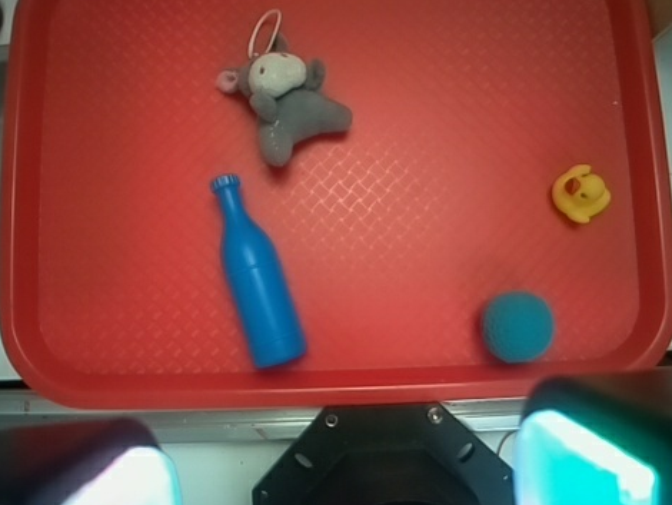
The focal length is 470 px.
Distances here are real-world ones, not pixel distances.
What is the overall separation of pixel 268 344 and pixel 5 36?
1.027ft

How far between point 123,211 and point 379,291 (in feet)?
0.601

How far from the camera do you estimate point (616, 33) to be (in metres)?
0.338

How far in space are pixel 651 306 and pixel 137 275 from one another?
349 millimetres

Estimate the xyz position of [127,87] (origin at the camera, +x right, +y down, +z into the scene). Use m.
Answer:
(-0.147, -0.116, 0.336)

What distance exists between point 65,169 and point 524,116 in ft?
1.065

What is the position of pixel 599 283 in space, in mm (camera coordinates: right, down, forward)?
(182, 21, 316)

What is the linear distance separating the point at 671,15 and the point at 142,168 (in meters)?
0.386

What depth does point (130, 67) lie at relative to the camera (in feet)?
1.109

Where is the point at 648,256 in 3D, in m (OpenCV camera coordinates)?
(0.215, 0.002, 0.310)

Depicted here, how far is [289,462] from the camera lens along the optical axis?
0.932ft

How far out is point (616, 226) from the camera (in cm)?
32.1

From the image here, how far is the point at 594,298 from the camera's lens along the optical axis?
0.314 m

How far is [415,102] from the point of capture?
333mm

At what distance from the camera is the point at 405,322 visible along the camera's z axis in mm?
314

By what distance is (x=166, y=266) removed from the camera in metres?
0.320

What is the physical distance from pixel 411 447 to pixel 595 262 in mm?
179

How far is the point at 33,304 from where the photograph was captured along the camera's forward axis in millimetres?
315
